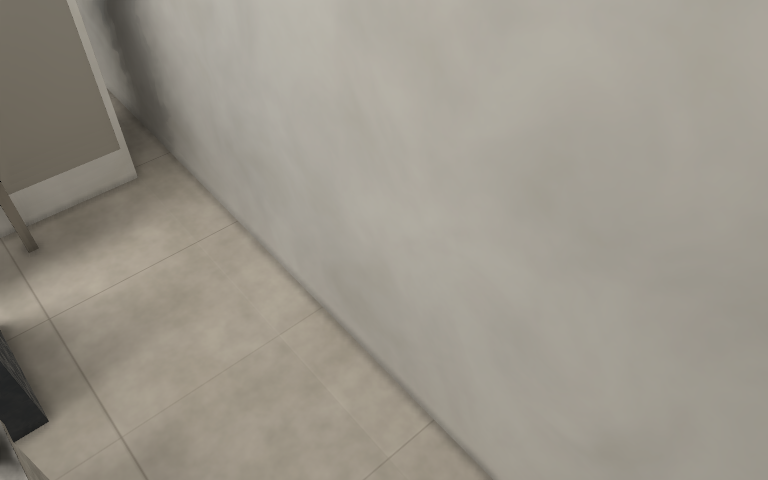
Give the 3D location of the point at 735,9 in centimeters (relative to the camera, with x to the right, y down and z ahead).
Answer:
(41.8, -27.4, 70.9)

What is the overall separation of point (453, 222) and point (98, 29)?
229.4 cm

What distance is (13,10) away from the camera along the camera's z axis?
6.594ft

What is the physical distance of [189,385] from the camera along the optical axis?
6.635ft

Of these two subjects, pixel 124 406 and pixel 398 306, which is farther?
pixel 124 406

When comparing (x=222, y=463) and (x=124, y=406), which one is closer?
(x=222, y=463)

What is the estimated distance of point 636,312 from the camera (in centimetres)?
105.9

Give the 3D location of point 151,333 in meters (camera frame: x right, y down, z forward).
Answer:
(-0.842, 0.338, 2.159)

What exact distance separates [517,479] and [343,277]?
0.81 meters

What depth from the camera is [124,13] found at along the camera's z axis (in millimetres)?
2411

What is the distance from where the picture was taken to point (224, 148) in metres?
2.27

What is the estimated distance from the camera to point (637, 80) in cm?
84.8

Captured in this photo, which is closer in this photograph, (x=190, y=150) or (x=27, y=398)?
(x=27, y=398)

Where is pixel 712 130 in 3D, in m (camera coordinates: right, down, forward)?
(0.440, -0.147, 0.799)

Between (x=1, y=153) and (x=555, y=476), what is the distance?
222.6cm

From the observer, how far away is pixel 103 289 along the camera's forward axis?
2287mm

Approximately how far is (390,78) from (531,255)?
1.571 ft

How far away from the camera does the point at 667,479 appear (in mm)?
1209

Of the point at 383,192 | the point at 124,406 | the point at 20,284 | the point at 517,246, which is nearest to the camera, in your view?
the point at 517,246

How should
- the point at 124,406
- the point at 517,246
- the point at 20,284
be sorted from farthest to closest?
the point at 20,284
the point at 124,406
the point at 517,246

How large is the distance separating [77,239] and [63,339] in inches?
19.69

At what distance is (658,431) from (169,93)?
215.3cm

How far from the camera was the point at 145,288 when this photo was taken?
229.8 centimetres
